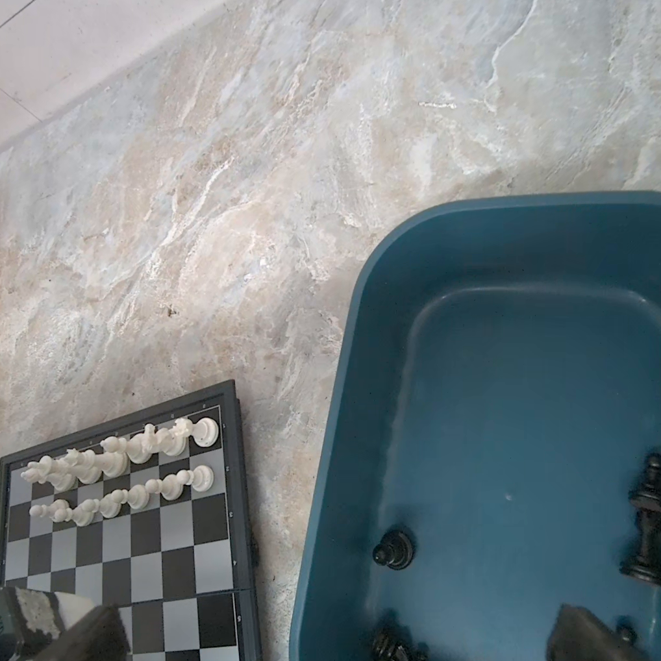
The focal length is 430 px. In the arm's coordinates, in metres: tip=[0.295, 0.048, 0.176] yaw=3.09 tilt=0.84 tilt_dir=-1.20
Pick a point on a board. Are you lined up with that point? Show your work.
Board: at (160, 561)
Where the gripper would land if it went straight down: (455, 563)
Error right in the image ≈ -0.191 m
Error up in the image ≈ -0.003 m
Image right, in the arm's axes = (cos(yaw), sin(yaw)) = (cos(3.09), sin(3.09)) = (-0.999, 0.052)
Image up, in the arm's axes = (-sin(yaw), cos(yaw)) = (-0.052, -0.999)
Move = error right × image right + error up × image up = -0.191 × (-0.999, 0.052) + (-0.003) × (-0.052, -0.999) = (0.191, -0.007) m
New position = tip + move = (0.295, 0.048) + (0.191, -0.007) = (0.486, 0.041) m
Length of the move = √(0.191² + (-0.007)²) = 0.191 m
Lined up (within 0.02 m)? 0.191 ≥ 0.02, so no
